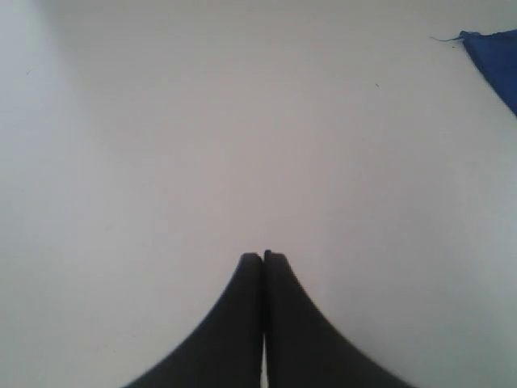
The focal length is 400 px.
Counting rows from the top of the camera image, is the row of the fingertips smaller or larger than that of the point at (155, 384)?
Smaller
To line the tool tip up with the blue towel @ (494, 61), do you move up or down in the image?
Up
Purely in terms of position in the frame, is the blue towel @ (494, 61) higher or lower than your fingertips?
Higher
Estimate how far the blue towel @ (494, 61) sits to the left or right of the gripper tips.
23.1 centimeters right
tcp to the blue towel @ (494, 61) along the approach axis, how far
30.6 centimeters
